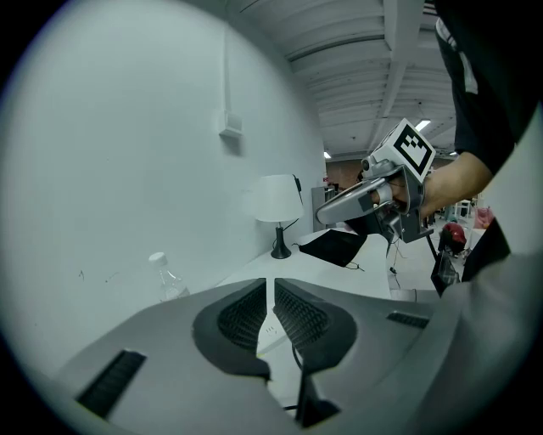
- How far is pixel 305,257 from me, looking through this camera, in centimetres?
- 55.0 cm.
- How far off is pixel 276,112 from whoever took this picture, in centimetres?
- 69.2 cm.
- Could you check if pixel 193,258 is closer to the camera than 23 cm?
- No.
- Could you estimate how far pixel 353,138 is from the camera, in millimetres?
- 3327 mm.
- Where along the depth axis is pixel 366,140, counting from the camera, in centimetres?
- 335.7 cm.
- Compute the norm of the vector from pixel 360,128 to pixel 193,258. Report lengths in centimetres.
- 434.7 cm.
